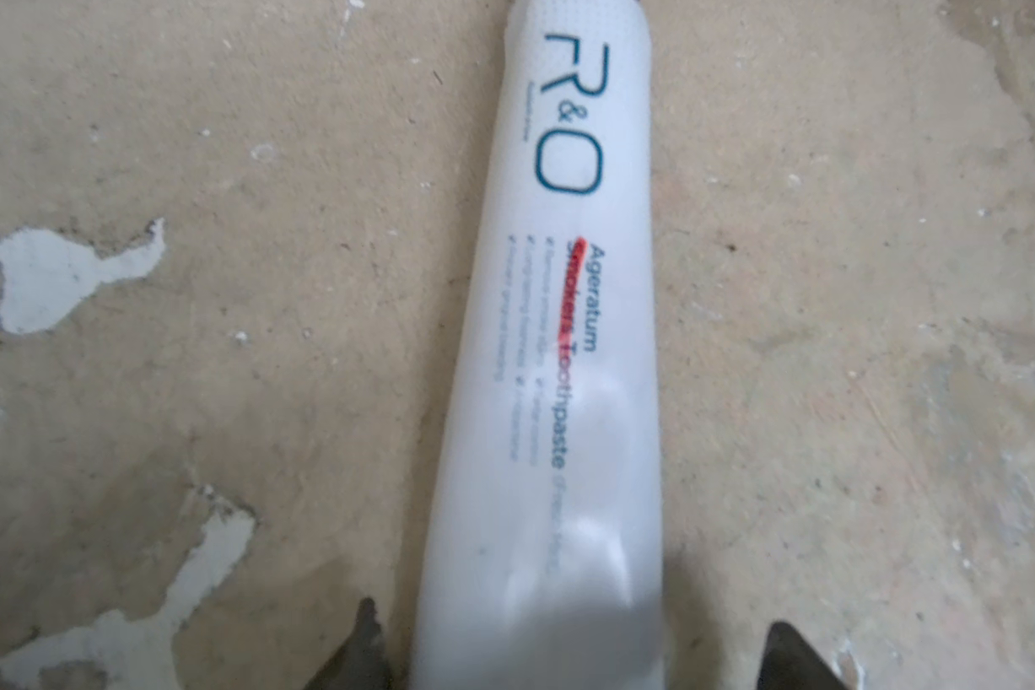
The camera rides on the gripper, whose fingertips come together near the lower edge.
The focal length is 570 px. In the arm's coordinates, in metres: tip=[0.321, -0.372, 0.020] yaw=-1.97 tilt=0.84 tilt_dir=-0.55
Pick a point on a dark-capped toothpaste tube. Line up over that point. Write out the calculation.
Dark-capped toothpaste tube: pixel (568, 367)
Where the gripper would land: (583, 659)
Offset right in the image ≈ -0.005 m
Offset up in the image ≈ 0.043 m
Image right, in the arm's axes = (cos(yaw), sin(yaw)) = (cos(-1.97), sin(-1.97)) = (-0.389, -0.921)
Image up, in the arm's axes = (-sin(yaw), cos(yaw)) = (0.921, -0.389)
Move = offset right * image right + offset up * image up = -0.005 * (-0.389, -0.921) + 0.043 * (0.921, -0.389) = (0.042, -0.012) m
New position = tip + move = (0.321, -0.372) + (0.042, -0.012) = (0.363, -0.384) m
Length of the move = sqrt(0.042^2 + (-0.012)^2) = 0.044 m
Lined up to begin with (within 0.02 m)? 0.044 >= 0.02, so no
